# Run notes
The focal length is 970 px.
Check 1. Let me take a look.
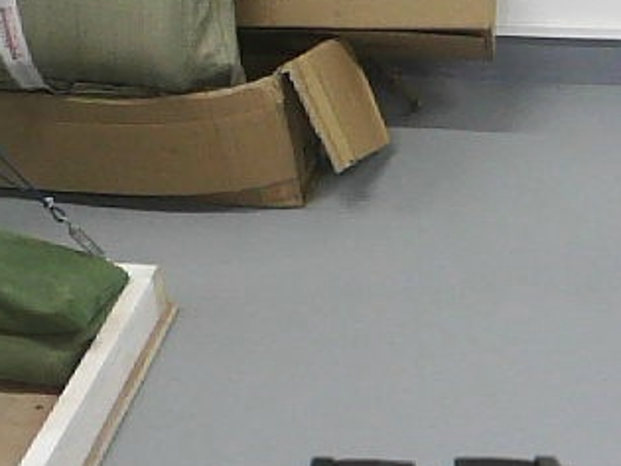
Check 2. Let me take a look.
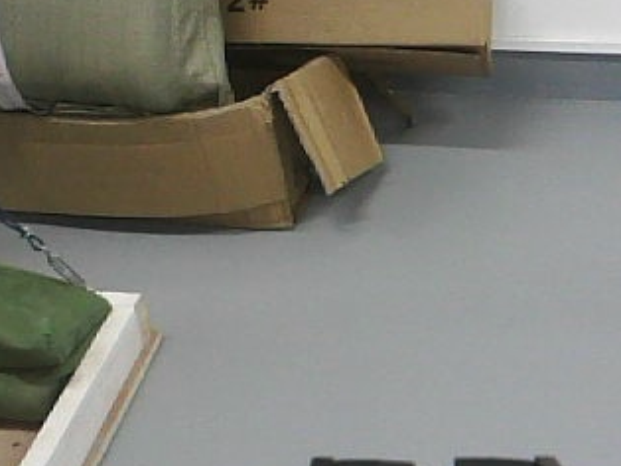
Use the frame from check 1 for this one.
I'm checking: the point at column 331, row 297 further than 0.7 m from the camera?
yes
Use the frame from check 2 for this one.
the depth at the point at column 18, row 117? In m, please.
1.72 m or so.
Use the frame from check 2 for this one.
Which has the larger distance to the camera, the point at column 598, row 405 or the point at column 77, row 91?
Looks like the point at column 77, row 91.
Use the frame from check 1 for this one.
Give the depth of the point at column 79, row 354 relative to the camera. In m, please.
About 1.43 m from the camera.
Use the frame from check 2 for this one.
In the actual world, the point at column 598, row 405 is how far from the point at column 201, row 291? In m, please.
The distance is about 0.69 m.
